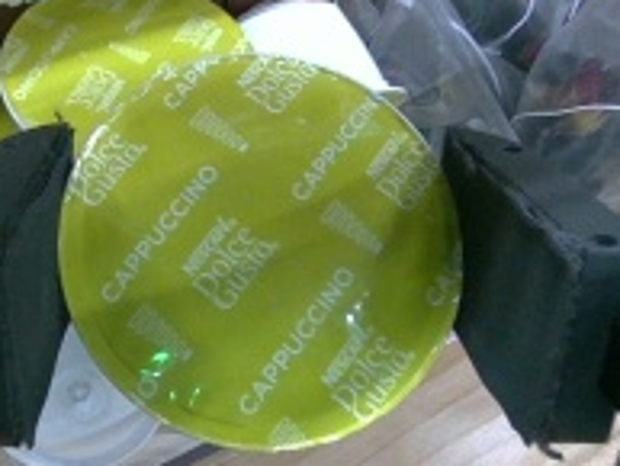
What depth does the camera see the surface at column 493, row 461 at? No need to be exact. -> 0.20 m
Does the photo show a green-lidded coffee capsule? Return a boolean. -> true
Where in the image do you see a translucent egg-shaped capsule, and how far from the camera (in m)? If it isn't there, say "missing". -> missing
